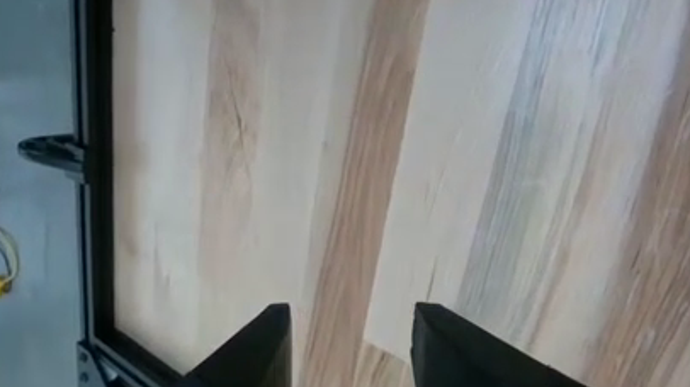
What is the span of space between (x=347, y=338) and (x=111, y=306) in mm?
231

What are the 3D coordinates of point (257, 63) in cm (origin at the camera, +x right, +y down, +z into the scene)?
(-4.8, -6.9, 29.8)

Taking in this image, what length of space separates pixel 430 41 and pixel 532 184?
0.074 meters

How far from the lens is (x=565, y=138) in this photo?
219mm

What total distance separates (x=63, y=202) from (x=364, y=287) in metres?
2.112

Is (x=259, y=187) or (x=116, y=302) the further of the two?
(x=116, y=302)

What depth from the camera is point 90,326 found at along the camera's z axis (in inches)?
16.70

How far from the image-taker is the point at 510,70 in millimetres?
226

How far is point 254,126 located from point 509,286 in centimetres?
15.9

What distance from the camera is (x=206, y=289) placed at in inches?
14.21

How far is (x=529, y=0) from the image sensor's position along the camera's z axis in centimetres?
21.8

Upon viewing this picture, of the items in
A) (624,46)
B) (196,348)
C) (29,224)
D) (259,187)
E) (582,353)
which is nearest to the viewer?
(624,46)

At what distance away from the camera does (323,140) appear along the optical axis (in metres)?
0.284

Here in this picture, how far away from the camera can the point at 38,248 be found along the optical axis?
2288 mm

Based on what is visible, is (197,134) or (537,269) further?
(197,134)

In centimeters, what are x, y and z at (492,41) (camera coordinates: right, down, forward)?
(5.8, -6.0, 22.8)

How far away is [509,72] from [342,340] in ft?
0.536

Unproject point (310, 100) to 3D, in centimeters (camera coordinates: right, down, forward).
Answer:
(-1.8, -4.7, 28.4)

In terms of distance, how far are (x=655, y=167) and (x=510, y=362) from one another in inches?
6.17

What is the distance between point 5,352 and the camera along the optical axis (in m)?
2.756

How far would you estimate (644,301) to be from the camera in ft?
0.699

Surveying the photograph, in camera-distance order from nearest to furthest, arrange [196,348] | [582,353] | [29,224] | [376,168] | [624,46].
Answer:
[624,46] < [582,353] < [376,168] < [196,348] < [29,224]

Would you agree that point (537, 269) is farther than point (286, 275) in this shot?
No
